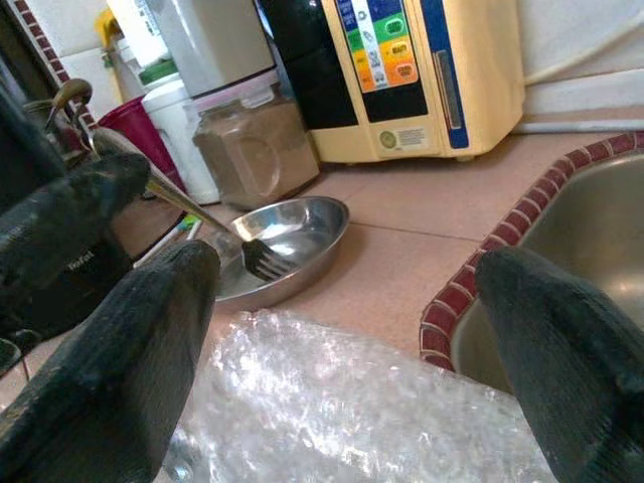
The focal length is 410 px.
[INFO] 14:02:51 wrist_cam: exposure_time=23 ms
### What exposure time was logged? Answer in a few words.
23 ms

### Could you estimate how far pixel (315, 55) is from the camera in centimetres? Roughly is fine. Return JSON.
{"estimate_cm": 43}

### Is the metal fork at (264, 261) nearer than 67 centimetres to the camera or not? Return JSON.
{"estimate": true}

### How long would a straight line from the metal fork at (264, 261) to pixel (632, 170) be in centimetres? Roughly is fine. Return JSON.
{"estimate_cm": 32}

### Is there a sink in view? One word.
Yes

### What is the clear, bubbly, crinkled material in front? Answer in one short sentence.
It is bubble wrap.

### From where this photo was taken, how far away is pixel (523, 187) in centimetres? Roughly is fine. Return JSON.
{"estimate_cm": 33}

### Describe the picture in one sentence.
A gripper's dark fingers reach over a kitchen counter with bubble wrap, a metal bowl with a fork in it, a cream-coloured appliance, containers and a sink edged with dark red tiles.

